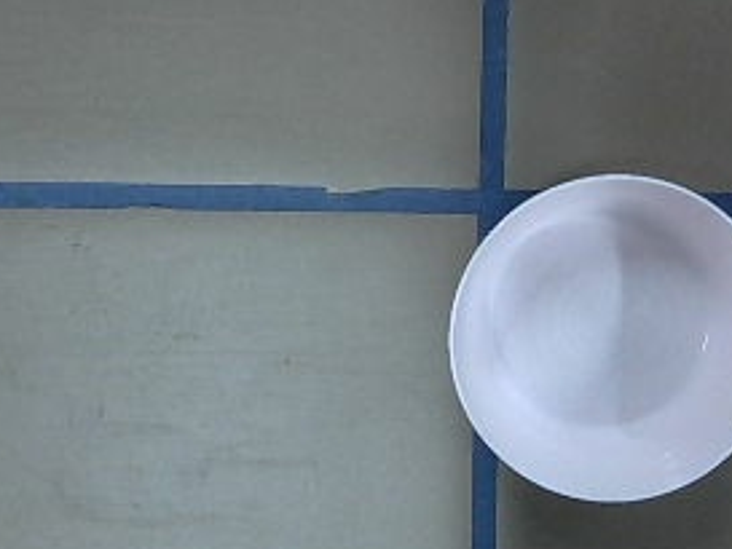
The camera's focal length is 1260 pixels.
<question>Give me the range from the camera to the pale pink bowl at 618,338.</question>
<answer>about 18.9 in</answer>
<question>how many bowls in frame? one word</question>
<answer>One</answer>
<question>distance the spot at pixel 60,539 and the pale pink bowl at 618,338</question>
<answer>about 9.2 in</answer>
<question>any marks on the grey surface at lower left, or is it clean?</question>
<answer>It has faint dark scuffs and streaks.</answer>
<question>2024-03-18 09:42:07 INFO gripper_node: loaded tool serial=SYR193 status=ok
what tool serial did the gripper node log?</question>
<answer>The logged tool serial is SYR193.</answer>
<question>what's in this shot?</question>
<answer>A pale, empty round bowl sits on a greyish surface marked with crossing strips of blue tape, partly cut off at the right edge.</answer>
